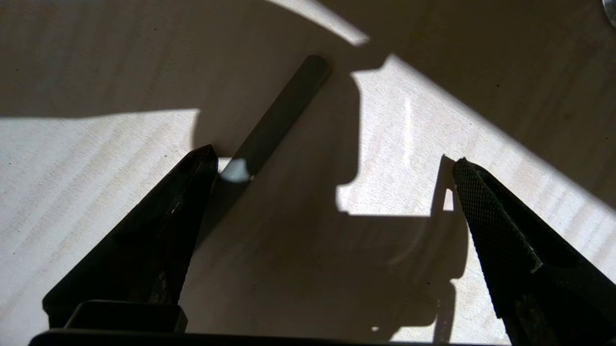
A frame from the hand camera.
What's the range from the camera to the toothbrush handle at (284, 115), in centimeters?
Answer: 11.8 centimeters
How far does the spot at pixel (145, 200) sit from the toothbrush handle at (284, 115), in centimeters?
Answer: 5.7 centimeters
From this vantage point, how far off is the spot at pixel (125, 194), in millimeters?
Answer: 119 millimeters
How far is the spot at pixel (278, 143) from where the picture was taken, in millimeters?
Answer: 120 millimeters
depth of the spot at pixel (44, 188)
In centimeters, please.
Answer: 11.7 centimeters
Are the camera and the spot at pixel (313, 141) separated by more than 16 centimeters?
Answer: no
